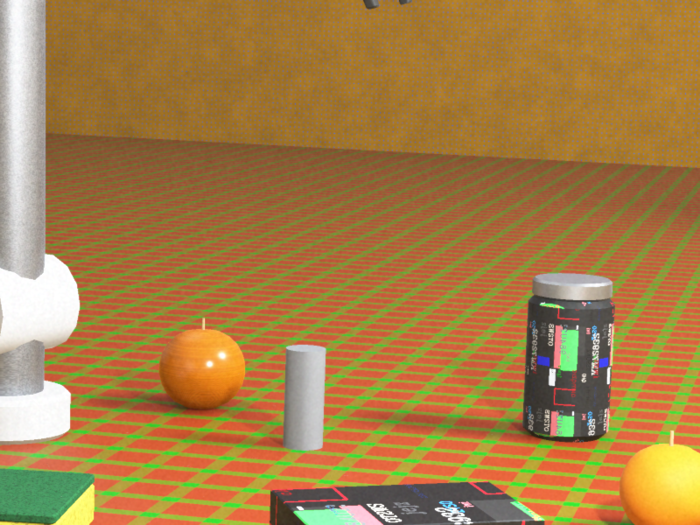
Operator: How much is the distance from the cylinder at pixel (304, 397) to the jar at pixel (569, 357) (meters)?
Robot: 0.22
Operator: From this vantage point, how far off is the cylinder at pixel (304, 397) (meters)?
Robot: 1.62
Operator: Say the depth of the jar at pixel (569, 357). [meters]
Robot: 1.68
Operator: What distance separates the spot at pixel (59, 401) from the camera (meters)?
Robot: 1.63
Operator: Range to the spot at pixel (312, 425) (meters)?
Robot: 1.63
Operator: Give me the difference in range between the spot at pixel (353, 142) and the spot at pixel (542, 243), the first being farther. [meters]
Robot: 1.63
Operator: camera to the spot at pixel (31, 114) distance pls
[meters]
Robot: 1.61
